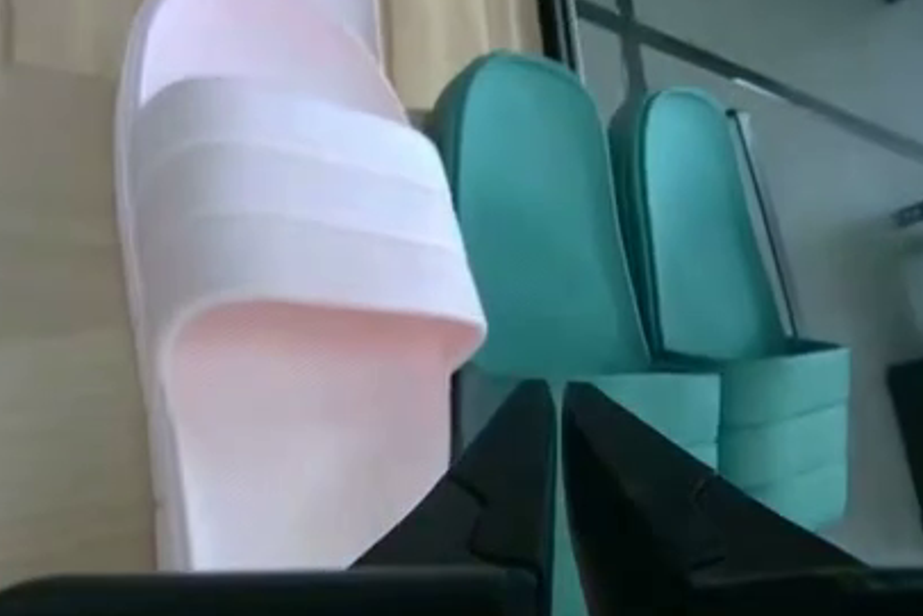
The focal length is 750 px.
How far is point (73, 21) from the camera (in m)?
0.373
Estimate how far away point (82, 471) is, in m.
0.198
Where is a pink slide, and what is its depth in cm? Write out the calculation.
Location: (303, 292)
Endpoints: (129, 285), (463, 245)
Size in pixels = √((463 - 129)² + (285 - 245)²) = 336 px
Actual size ≈ 9.4 cm
Depth = focal length × actual size / size in pixels = 750 × 9.4 / 336 = 21.0 cm
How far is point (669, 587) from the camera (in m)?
0.063
